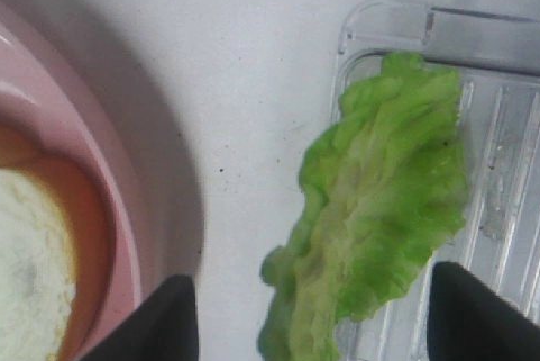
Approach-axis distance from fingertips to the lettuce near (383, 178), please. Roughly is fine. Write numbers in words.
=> Sixty-one millimetres.
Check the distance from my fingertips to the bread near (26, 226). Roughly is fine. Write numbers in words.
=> One hundred thirteen millimetres.
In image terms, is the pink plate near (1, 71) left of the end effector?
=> Yep.
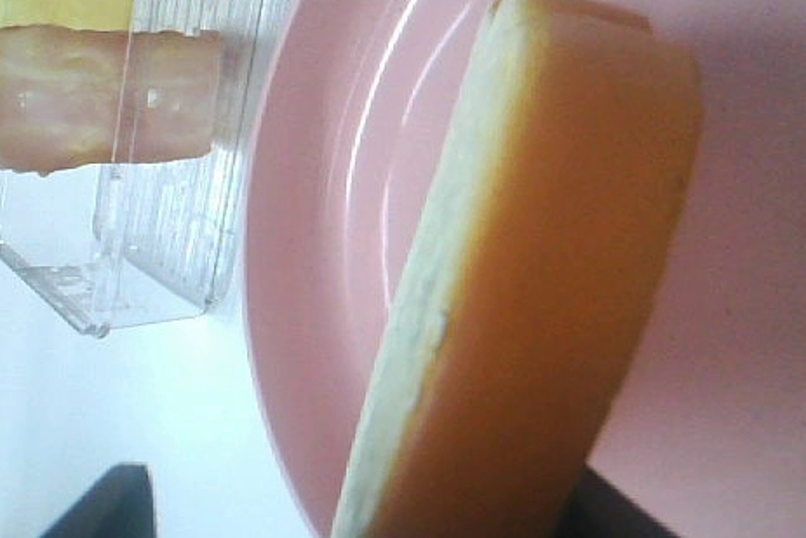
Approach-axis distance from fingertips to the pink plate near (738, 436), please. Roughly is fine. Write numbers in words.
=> Forty-five millimetres.
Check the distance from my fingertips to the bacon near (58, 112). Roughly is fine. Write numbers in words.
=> One hundred ninety-three millimetres.
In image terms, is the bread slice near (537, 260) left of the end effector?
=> Nope.
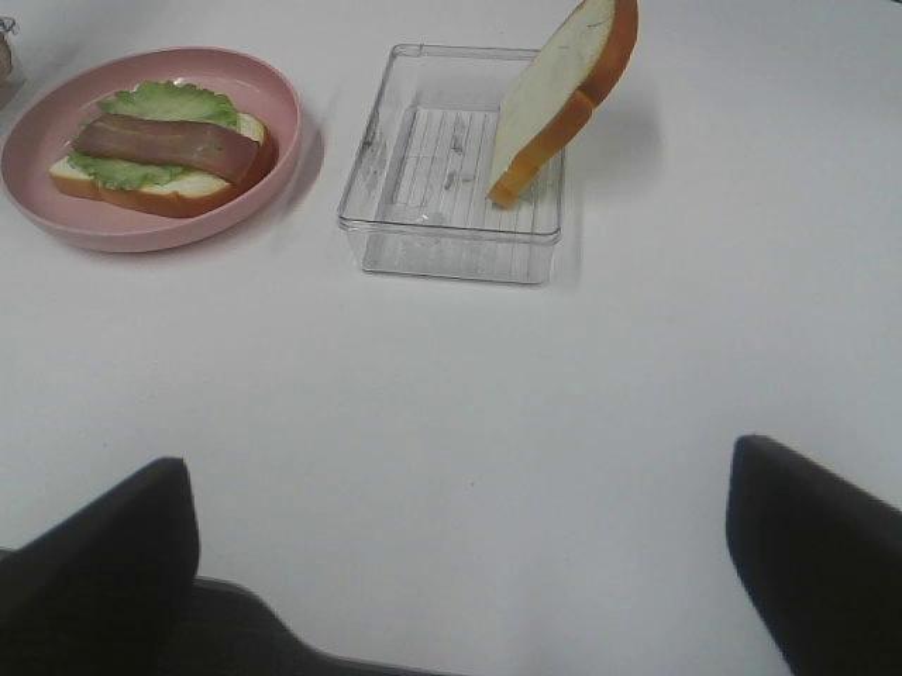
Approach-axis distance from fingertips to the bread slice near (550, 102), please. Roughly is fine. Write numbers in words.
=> Three hundred forty-six millimetres.
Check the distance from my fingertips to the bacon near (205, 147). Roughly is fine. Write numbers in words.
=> Four hundred eight millimetres.
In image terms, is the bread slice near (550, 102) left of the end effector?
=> Nope.
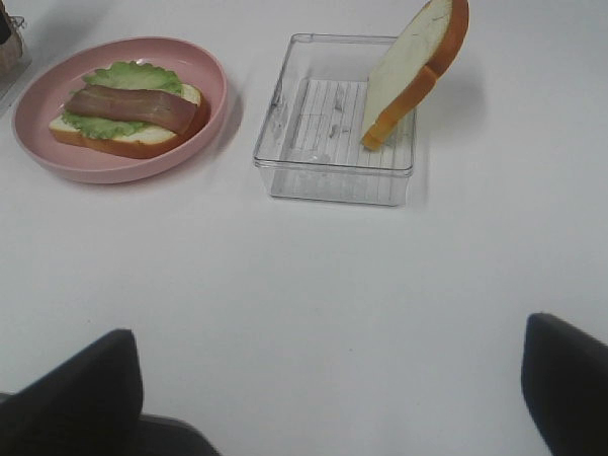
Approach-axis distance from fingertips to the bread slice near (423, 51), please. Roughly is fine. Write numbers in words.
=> Three hundred thirty-seven millimetres.
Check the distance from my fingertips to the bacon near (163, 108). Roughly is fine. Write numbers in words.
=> Four hundred five millimetres.
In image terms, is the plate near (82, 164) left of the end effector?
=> Yep.
